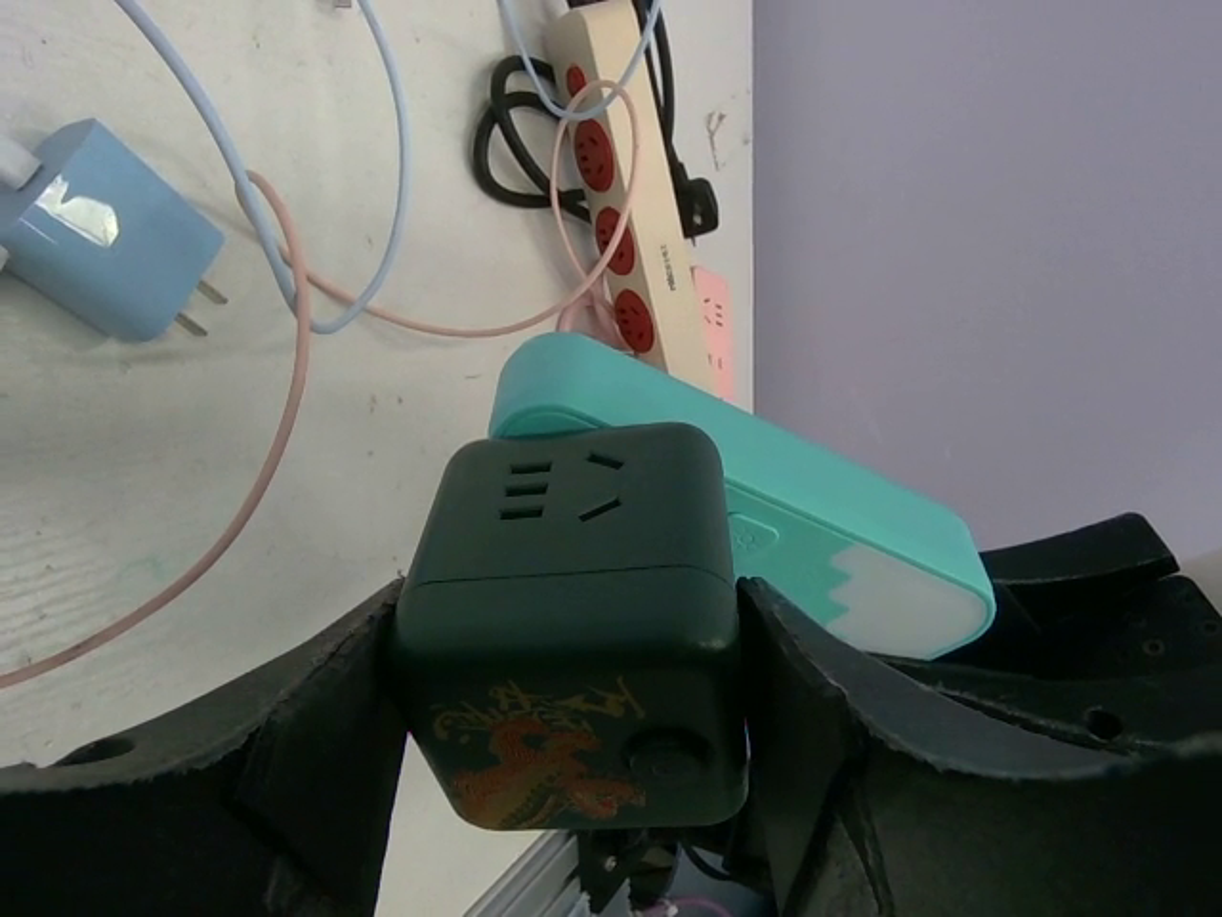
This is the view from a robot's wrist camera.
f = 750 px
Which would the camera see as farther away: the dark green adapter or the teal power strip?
the teal power strip

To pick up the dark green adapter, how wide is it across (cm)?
5.2 centimetres

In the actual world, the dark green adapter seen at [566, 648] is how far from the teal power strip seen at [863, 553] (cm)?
8.9 centimetres

